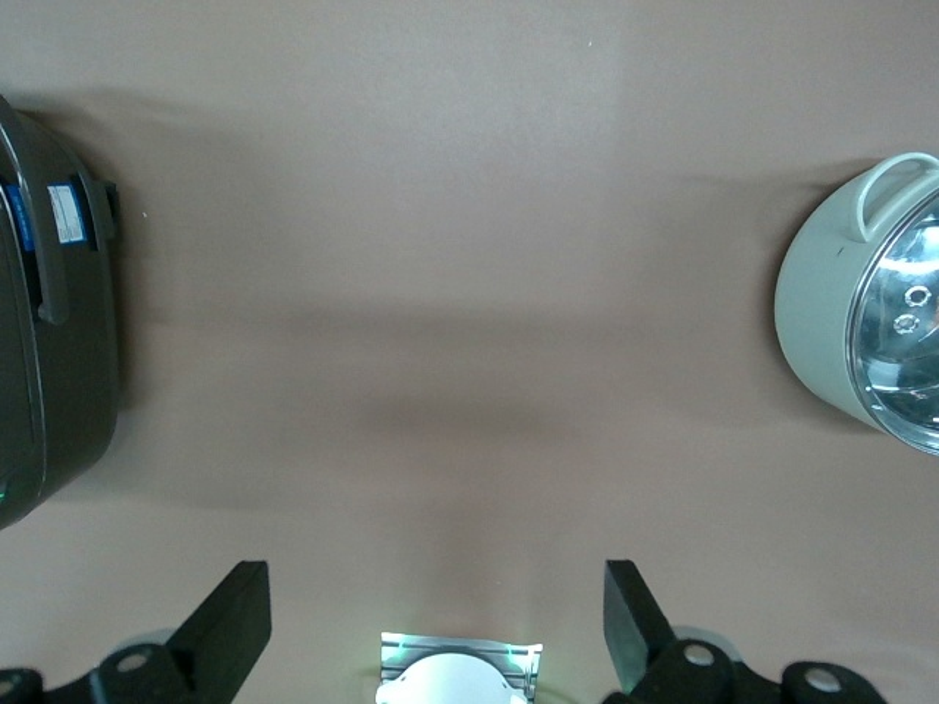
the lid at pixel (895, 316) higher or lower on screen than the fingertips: Higher.
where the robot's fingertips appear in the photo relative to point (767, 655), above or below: Above.
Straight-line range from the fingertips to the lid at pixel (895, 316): 17 inches.
